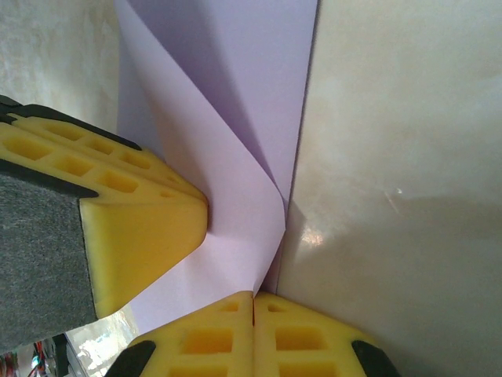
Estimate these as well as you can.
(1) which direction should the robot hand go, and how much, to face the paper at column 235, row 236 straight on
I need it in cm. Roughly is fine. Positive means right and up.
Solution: [-1, 2]
